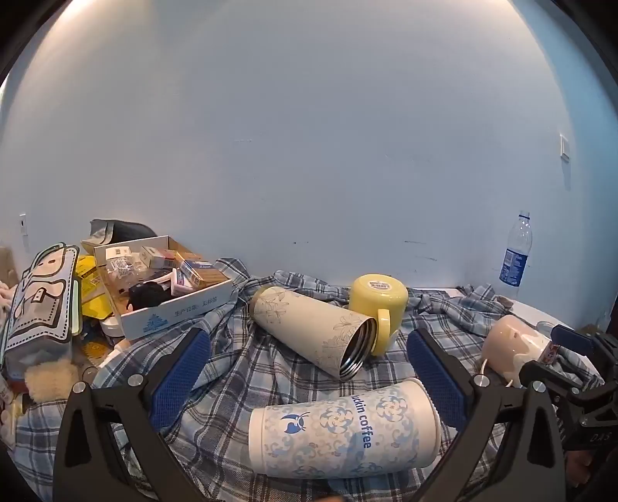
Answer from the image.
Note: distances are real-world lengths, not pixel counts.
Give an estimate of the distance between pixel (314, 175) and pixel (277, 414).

408 mm

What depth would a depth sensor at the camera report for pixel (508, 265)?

400 mm

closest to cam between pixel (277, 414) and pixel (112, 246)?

pixel (277, 414)

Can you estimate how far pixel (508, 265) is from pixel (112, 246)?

834 mm

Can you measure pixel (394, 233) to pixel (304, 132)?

281 mm

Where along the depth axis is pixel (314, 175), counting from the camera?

443 mm

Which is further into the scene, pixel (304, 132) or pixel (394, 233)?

pixel (394, 233)

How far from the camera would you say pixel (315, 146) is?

424 mm

